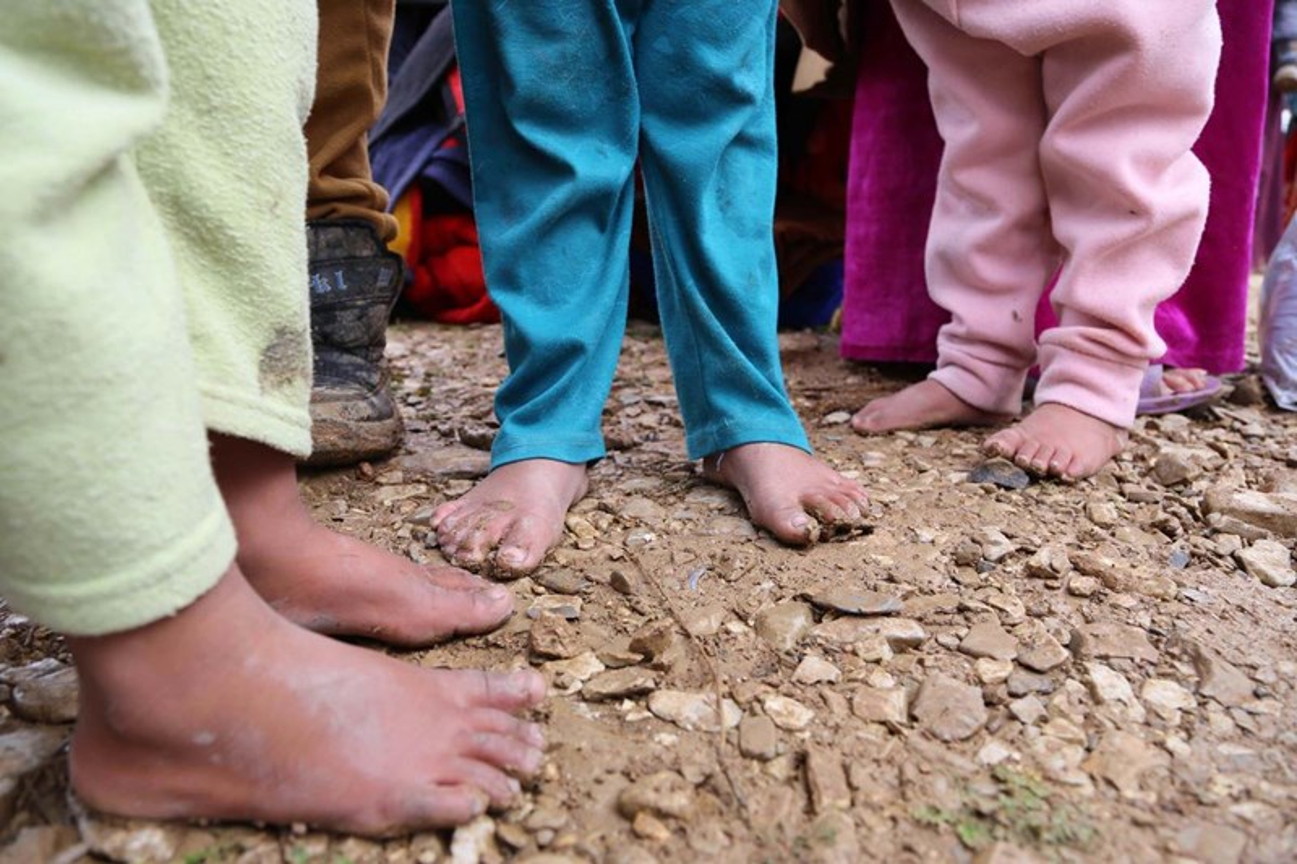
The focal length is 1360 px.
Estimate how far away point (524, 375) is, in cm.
77.4
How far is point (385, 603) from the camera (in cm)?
62.8
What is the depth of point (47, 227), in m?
0.460
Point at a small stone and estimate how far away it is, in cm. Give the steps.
Position in the image: (871, 629)
Opposite edges: (811, 631), (926, 633)
Size in the image = sqrt((926 - 811)^2 + (633 - 631)^2) = 115 px
Actual size: about 5.5 cm
Depth = focal length * actual size / size in the image = 1360 * 5.5 / 115 = 65.0 cm
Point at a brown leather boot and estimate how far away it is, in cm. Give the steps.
Position in the image: (352, 342)
Opposite edges: (349, 219), (352, 462)
Size in the image = sqrt((352 - 349)^2 + (462 - 219)^2) = 243 px
Actual size: about 15.7 cm
Depth = focal length * actual size / size in the image = 1360 * 15.7 / 243 = 87.9 cm
